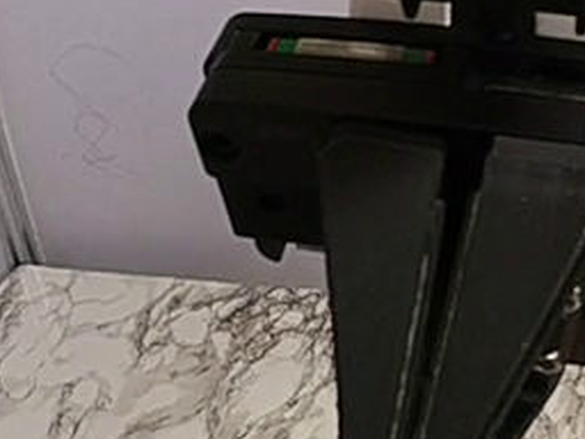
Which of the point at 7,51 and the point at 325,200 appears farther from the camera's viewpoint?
the point at 7,51

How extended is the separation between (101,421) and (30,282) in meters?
0.27

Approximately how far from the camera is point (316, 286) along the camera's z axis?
31.45 inches

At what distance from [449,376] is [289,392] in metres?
0.56

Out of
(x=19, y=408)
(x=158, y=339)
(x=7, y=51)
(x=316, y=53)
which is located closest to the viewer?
(x=316, y=53)

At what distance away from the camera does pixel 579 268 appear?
0.346ft

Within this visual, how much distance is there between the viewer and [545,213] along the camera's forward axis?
0.11 meters

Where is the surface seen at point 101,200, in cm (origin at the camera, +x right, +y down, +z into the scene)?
(-21.4, -2.3, 84.7)

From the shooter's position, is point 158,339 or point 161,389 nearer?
point 161,389

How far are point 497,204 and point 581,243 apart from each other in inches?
0.53

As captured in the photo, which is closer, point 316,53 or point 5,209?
point 316,53

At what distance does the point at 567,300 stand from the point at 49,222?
84.6 cm

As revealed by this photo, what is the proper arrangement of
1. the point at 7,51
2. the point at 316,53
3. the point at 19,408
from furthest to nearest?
the point at 7,51
the point at 19,408
the point at 316,53

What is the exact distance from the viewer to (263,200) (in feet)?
0.51

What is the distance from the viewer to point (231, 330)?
727 mm

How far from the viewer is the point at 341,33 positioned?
134 mm

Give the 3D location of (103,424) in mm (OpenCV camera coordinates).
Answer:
(-163, 172, 630)

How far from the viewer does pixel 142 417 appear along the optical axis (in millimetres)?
634

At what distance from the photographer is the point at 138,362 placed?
2.289 ft

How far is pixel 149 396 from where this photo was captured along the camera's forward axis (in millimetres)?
657

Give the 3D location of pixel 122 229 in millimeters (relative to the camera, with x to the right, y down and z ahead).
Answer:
(-192, 11, 859)

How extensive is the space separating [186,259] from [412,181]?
29.54 inches
